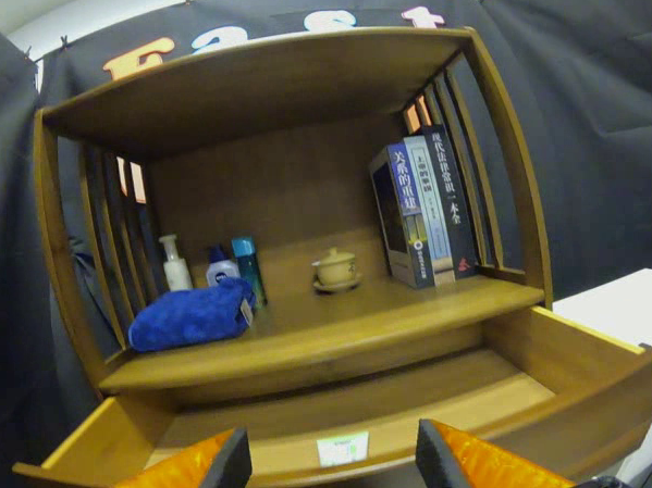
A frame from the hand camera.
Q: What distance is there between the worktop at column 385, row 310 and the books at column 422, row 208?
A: 7.8 in
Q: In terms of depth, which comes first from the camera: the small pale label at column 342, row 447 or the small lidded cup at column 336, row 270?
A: the small pale label
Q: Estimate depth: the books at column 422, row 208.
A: 21.6 in
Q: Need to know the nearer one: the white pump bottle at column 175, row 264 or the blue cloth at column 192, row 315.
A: the blue cloth
